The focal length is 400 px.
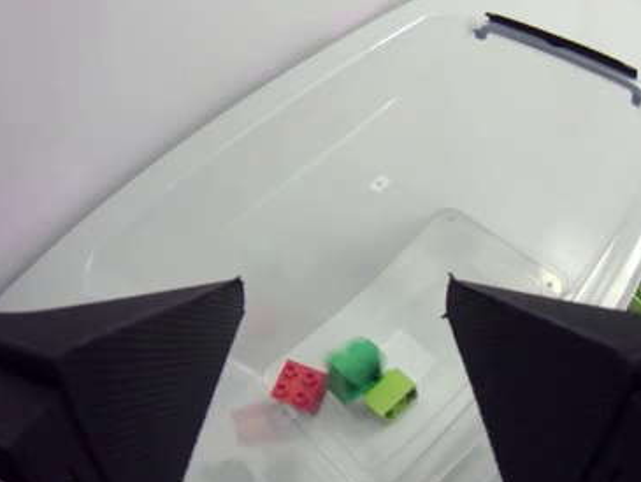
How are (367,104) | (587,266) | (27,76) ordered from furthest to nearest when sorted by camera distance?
(27,76) > (587,266) > (367,104)

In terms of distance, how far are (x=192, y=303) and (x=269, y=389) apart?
24.5cm

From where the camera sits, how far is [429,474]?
237 mm

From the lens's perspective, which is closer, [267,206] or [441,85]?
[267,206]

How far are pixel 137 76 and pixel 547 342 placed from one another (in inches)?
20.12

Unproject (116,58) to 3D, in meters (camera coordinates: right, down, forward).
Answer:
(-0.253, -0.210, 0.402)

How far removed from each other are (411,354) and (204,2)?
0.464 metres

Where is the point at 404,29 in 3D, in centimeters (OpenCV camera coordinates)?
(5.2, -13.1, 21.9)

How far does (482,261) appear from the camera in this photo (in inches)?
12.40

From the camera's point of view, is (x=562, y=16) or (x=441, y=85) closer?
(x=441, y=85)

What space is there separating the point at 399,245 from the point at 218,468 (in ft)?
0.796

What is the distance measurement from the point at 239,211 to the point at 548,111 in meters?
0.199

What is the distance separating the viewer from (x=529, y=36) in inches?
7.40

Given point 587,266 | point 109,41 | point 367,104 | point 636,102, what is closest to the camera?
point 636,102

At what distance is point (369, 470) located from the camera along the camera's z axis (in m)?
0.249

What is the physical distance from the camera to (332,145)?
0.232m

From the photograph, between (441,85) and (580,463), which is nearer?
(580,463)

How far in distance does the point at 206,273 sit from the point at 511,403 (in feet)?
0.609

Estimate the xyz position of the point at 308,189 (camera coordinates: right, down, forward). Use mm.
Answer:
(-7, -31, 238)

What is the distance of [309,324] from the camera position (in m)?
0.313

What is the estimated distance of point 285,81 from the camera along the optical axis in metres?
0.536

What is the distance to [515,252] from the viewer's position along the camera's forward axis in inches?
12.24

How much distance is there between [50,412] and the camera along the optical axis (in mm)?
40
